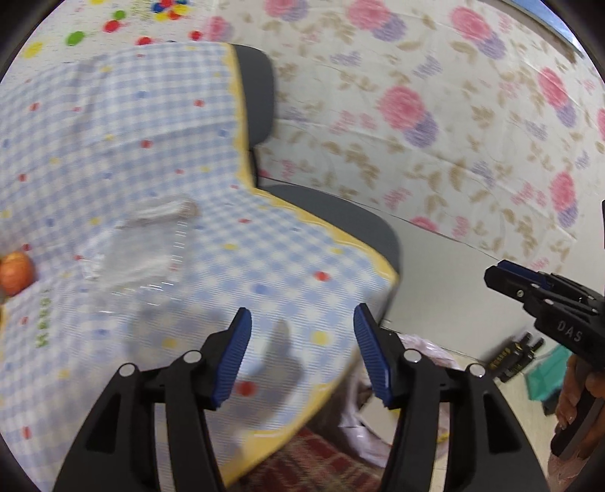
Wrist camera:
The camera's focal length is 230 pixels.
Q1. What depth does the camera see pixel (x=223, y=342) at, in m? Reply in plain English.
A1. In camera coordinates, pixel (x=223, y=342) has a depth of 0.085 m.

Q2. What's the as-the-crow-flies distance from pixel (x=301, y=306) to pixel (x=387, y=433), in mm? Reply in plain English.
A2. Going straight from pixel (x=301, y=306) to pixel (x=387, y=433) covers 293 mm.

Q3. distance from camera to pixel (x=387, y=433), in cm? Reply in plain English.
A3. From where the picture was taken, pixel (x=387, y=433) is about 28.8 cm away.

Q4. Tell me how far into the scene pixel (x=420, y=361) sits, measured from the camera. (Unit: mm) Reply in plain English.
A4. The distance from the camera to pixel (x=420, y=361) is 70 mm.

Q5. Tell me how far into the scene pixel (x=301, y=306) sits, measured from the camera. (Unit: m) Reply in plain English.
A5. The camera sees pixel (x=301, y=306) at a depth of 0.226 m.

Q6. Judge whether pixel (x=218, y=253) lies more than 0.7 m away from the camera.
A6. no

